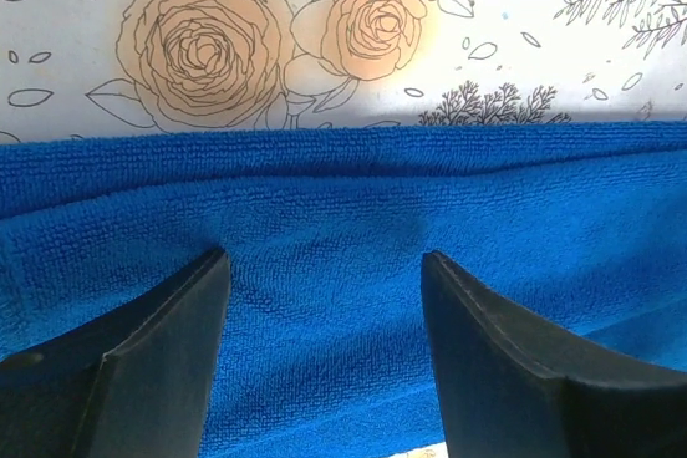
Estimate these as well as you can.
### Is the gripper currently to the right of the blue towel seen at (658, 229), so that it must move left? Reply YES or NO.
NO.

